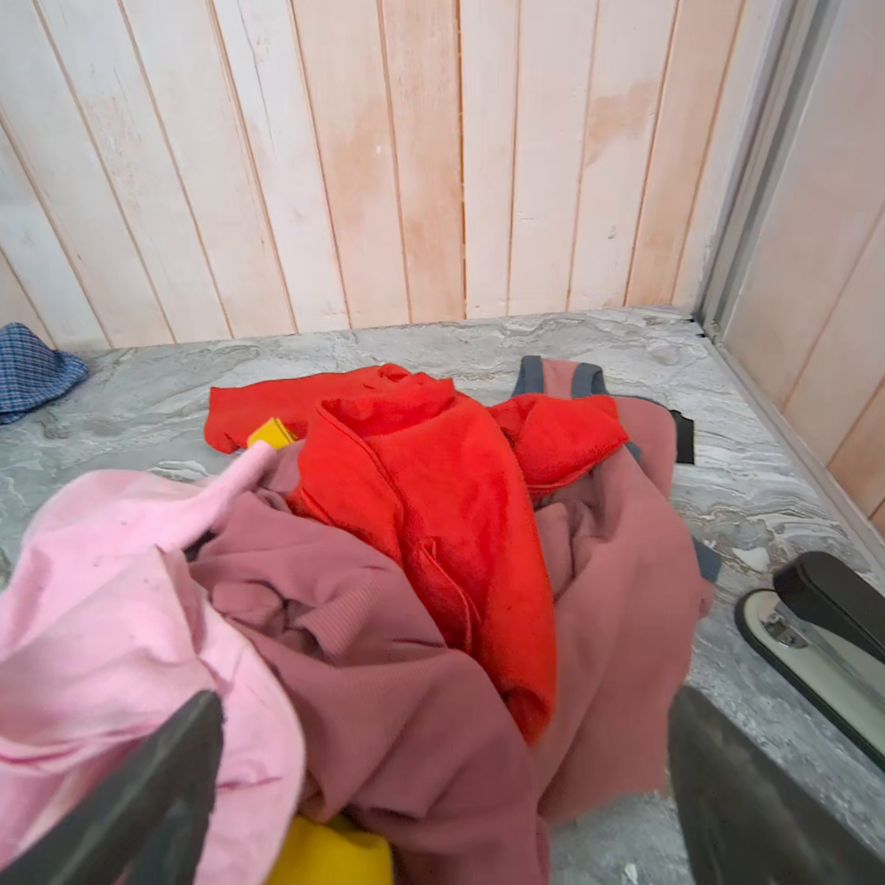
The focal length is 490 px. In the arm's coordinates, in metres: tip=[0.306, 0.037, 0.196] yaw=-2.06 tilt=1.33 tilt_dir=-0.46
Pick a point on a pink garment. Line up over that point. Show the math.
Pink garment: pixel (420, 757)
Where the gripper would land: (465, 862)
Offset right in the image ≈ -0.015 m
Offset up in the image ≈ 0.026 m
Image right, in the arm's axes = (cos(yaw), sin(yaw)) = (cos(-2.06), sin(-2.06)) = (-0.470, -0.883)
Image up, in the arm's axes = (-sin(yaw), cos(yaw)) = (0.883, -0.470)
Move = offset right × image right + offset up × image up = -0.015 × (-0.470, -0.883) + 0.026 × (0.883, -0.470) = (0.030, 0.001) m
Target = tip + move = (0.306, 0.037) + (0.030, 0.001) = (0.336, 0.038) m
Length of the move = √(0.030² + 0.001²) = 0.030 m
Lined up already (within 0.02 m)? 0.030 ≥ 0.02, so no
